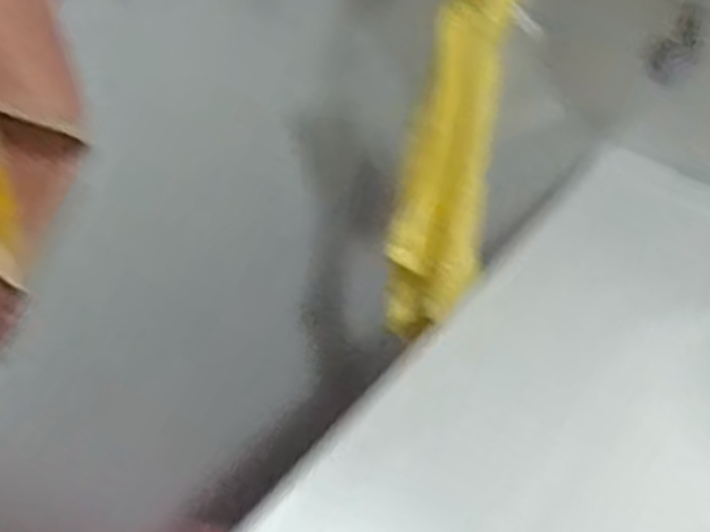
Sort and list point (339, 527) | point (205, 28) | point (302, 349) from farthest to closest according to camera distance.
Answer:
point (302, 349), point (205, 28), point (339, 527)

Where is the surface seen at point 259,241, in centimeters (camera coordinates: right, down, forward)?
(-8.1, -2.1, 86.7)

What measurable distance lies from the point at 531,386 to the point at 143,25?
326 mm

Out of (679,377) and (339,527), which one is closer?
(339,527)

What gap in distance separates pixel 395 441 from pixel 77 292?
0.874 ft

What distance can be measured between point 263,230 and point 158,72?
234 millimetres

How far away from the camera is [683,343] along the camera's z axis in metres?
0.626

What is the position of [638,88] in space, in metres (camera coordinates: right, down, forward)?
(0.201, -0.125, 0.679)

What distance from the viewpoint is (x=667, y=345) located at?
626mm

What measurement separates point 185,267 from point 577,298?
32.8 centimetres

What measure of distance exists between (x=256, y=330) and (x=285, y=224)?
112mm

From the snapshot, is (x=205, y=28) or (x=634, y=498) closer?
(x=634, y=498)

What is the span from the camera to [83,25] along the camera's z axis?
582mm

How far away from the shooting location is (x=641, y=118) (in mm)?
678

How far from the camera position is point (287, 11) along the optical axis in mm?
729

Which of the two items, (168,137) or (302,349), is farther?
(302,349)

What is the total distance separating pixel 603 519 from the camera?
23.47 inches

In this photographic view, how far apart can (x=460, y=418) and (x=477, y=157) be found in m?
0.164

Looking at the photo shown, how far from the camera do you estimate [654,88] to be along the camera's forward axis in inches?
26.41

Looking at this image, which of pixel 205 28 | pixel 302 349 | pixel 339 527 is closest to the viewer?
pixel 339 527

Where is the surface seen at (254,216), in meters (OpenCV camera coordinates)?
(-0.083, -0.041, 0.844)

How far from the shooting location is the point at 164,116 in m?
0.685

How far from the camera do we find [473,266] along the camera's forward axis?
2.167 ft
